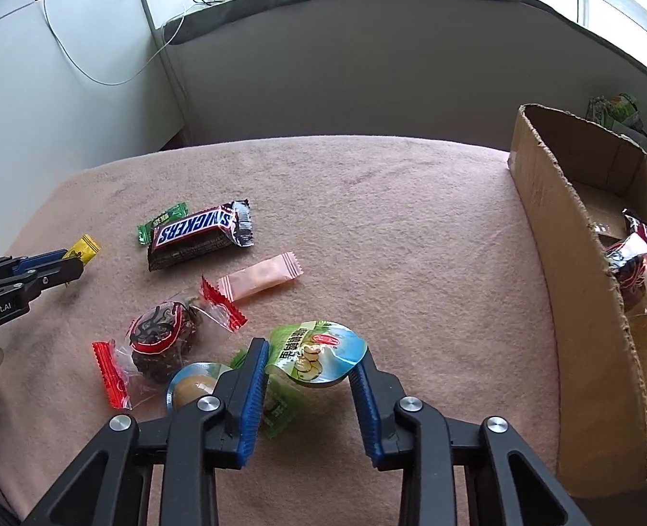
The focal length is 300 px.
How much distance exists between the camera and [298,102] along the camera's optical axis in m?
0.646

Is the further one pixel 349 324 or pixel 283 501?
pixel 349 324

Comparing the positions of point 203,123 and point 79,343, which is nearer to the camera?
point 79,343

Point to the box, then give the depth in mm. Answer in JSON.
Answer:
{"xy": [558, 258], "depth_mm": 124}

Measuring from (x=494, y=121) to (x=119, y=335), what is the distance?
0.798 m

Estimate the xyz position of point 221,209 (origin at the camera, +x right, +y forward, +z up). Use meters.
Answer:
(-0.069, 0.191, 0.037)

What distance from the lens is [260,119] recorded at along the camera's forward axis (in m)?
0.698

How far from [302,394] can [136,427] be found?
0.078m

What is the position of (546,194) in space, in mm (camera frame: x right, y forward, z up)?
(132, 135, 41)

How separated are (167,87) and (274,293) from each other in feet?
2.562

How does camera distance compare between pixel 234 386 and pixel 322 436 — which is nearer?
pixel 234 386

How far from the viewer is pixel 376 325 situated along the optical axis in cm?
14.4

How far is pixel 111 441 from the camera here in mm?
50

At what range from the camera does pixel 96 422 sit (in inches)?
4.44

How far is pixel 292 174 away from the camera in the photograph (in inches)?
9.28

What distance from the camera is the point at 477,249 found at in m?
0.167

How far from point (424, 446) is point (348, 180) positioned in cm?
19.4

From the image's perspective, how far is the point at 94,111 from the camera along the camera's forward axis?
419 mm

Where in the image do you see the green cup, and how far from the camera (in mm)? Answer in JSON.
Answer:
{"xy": [317, 360], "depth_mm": 100}
